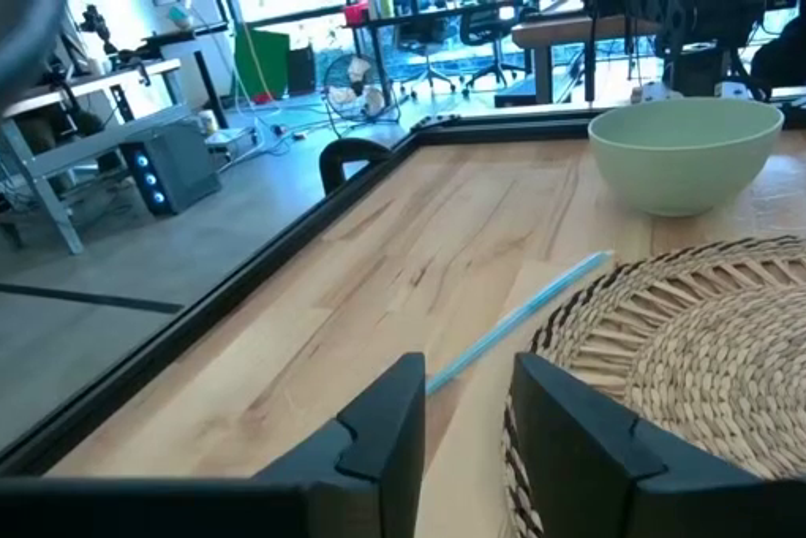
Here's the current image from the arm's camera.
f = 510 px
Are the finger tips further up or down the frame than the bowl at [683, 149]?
Down.

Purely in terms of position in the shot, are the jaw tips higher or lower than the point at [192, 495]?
Higher.

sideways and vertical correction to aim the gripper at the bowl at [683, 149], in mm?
184 mm to the right; 24 mm up.

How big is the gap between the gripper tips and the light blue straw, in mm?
335 mm.

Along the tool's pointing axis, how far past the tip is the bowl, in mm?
301 mm.

